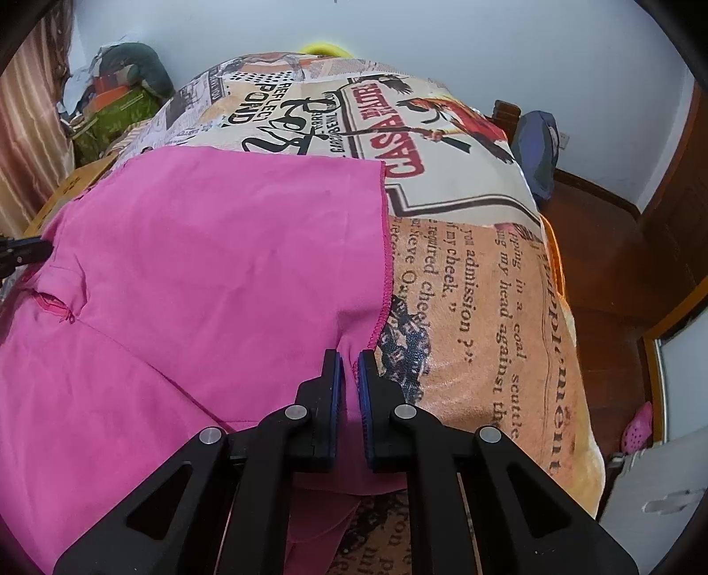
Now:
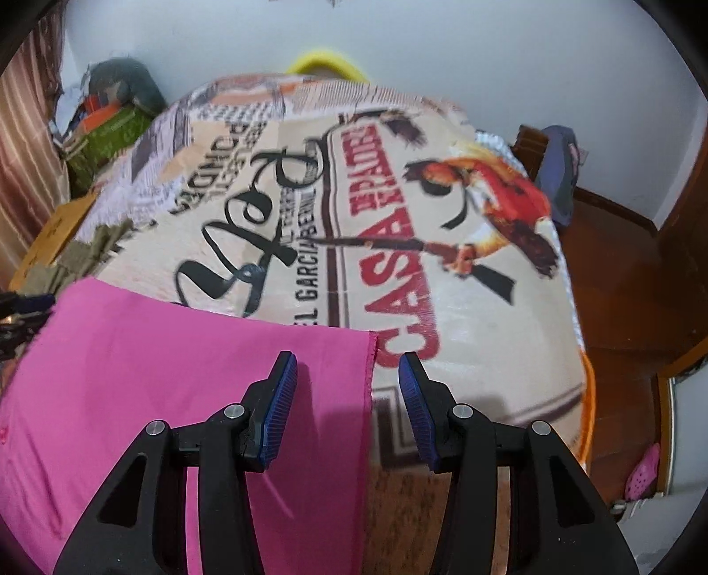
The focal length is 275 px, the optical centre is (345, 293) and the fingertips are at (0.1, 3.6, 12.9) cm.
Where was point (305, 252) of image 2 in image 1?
[333, 136]
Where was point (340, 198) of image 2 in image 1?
[354, 114]
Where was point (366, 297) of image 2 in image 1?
[375, 153]
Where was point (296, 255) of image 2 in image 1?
[328, 136]
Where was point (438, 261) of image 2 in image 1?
[420, 135]
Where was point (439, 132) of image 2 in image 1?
[421, 86]
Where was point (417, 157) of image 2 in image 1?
[406, 98]
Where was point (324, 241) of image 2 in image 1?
[345, 134]
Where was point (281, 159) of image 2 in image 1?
[306, 103]
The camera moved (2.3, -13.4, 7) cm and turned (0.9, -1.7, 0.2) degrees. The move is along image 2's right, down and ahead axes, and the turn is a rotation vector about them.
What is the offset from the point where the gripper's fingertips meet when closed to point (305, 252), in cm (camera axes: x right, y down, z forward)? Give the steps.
Match in image 1: (333, 136)
Lens distortion: too large to triangulate
Estimated depth ~ 18.7 cm
Right of the camera = (x - centre x) * depth / focal length = (305 - 345) * 18.7 / 275 = -2.7 cm
Down from the camera = (y - centre y) * depth / focal length = (252 - 293) * 18.7 / 275 = -2.8 cm
Offset = (right, down, depth) - fingertips = (-2.7, -2.8, 18.7) - (0.1, 3.6, 12.9) = (-2.8, -6.4, 5.8) cm
Between the fingers? no
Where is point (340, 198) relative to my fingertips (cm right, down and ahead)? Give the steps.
Match in image 1: (354, 114)
Lens distortion: too large to triangulate
Estimated depth ~ 21.5 cm
Right of the camera ~ -0.5 cm
Down from the camera ~ -7.8 cm
Offset = (right, down, depth) - fingertips = (-0.5, -7.8, 21.5) - (0.1, 3.6, 12.9) = (-0.6, -11.4, 8.6) cm
Between the fingers? no
